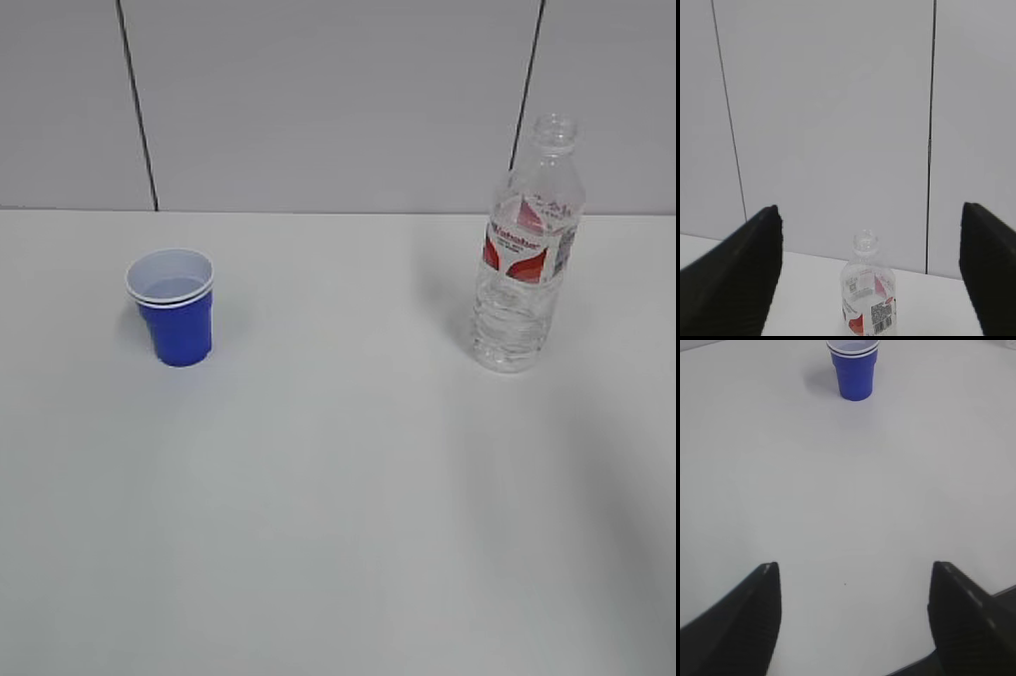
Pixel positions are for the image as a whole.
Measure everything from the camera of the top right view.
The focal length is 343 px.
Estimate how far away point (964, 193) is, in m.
0.58
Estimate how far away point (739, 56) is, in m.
0.60
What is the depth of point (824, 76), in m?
0.57
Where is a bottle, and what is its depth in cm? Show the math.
Pixel: (867, 291)
Opposite edges: (841, 284), (895, 282)
Apparent span = sqrt((895 - 841)^2 + (284 - 282)^2) = 54 px
Actual span ≈ 6.5 cm
Depth = focal length * actual span / apparent span = 343 * 6.5 / 54 = 41.3 cm
